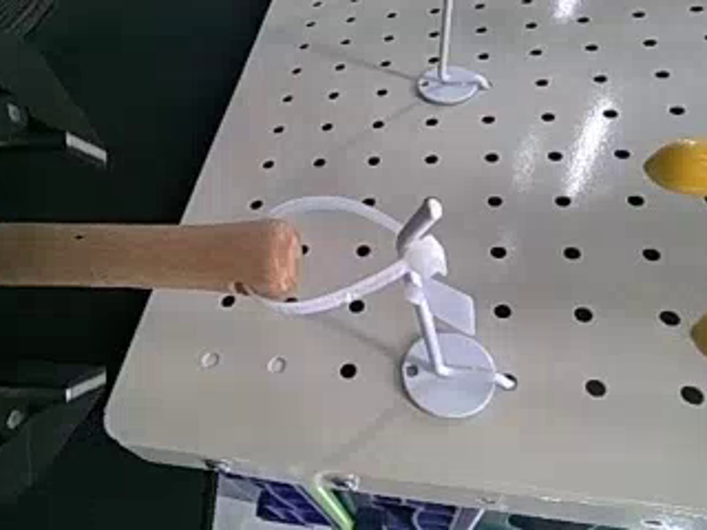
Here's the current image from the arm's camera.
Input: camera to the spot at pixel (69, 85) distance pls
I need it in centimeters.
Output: 37.9cm
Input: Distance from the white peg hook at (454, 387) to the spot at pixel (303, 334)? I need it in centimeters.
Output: 6.2cm
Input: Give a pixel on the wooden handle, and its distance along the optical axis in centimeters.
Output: (140, 257), 11.5cm
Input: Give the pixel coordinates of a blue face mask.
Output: I can't spot any blue face mask.
